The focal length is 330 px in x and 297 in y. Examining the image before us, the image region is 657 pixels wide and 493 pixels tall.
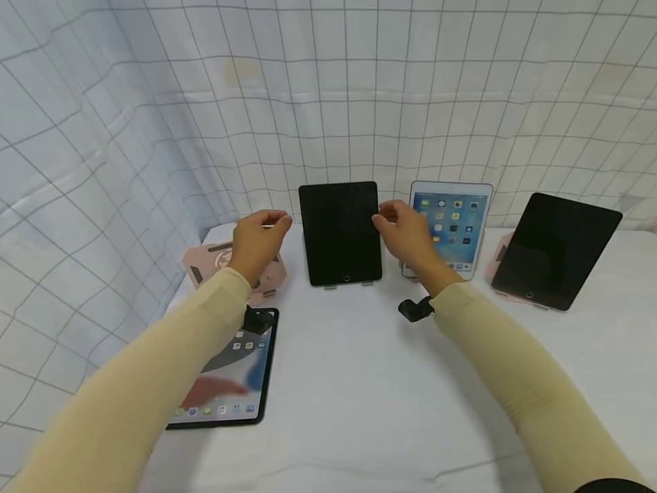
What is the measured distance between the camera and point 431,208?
1.777ft

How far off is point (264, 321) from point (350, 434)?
0.202m

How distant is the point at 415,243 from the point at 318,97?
0.996 feet

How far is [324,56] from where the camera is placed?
484 mm

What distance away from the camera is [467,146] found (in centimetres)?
57.8

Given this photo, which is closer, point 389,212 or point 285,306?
point 389,212

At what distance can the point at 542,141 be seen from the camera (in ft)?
1.837

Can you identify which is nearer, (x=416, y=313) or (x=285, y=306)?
(x=416, y=313)

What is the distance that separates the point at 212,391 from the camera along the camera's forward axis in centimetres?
48.2

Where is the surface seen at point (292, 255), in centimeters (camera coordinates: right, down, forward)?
(-7.3, 2.2, 70.4)

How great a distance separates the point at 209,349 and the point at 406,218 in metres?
0.310

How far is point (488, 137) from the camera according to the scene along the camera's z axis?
562 mm

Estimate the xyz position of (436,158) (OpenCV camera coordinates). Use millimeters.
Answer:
(203, -184, 596)

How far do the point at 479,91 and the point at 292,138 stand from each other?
1.071ft

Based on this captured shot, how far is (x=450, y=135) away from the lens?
1.852 ft

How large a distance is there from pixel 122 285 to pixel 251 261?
19.2 centimetres

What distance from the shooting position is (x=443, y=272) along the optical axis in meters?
0.432

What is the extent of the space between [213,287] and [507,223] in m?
0.621

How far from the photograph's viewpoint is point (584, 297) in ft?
1.705

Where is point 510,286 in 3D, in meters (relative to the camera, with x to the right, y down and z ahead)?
(0.456, 0.111, 0.775)
